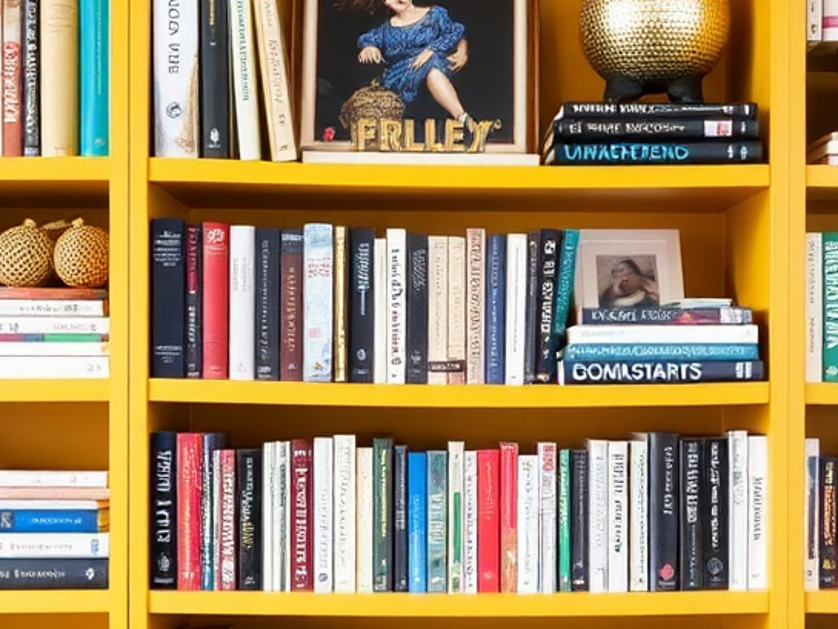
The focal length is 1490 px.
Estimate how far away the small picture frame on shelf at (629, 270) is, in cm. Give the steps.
Edge pixels: (576, 270), (682, 270)
Real span ~ 16.4 cm
Apparent span = 682 - 576 = 106 px
Distance from the camera = focal length * real span / apparent span = 1490 * 16.4 / 106 = 230.5 cm
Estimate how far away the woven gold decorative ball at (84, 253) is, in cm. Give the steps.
Edge pixels: (78, 218), (78, 288)
Real span ~ 10.3 cm
Apparent span = 288 - 218 = 70 px
Distance from the camera = focal length * real span / apparent span = 1490 * 10.3 / 70 = 219.2 cm
